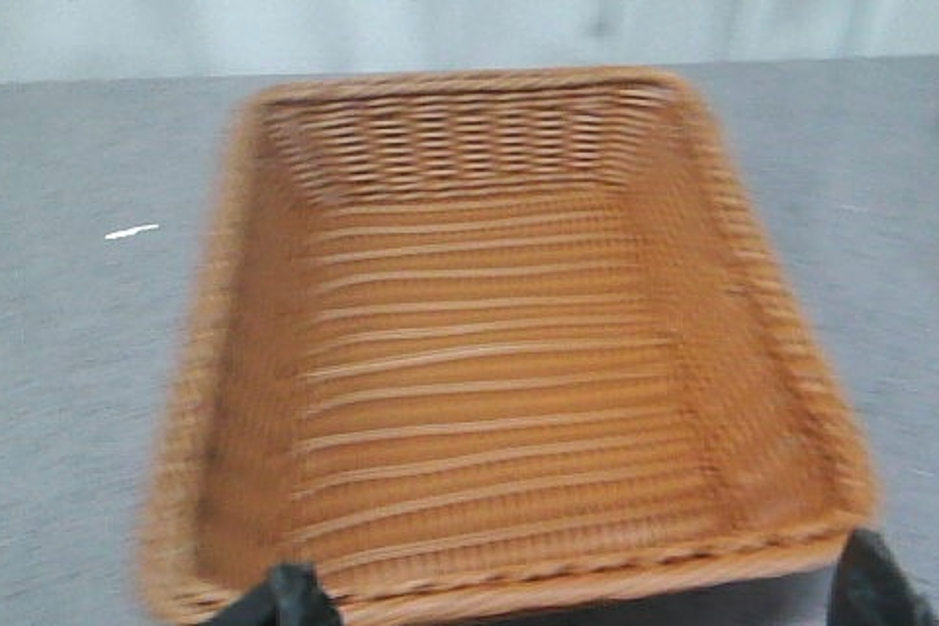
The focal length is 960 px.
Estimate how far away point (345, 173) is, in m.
0.527
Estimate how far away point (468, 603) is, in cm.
28.9
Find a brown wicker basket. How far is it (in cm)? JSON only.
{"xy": [501, 370], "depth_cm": 44.0}
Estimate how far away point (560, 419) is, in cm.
41.6
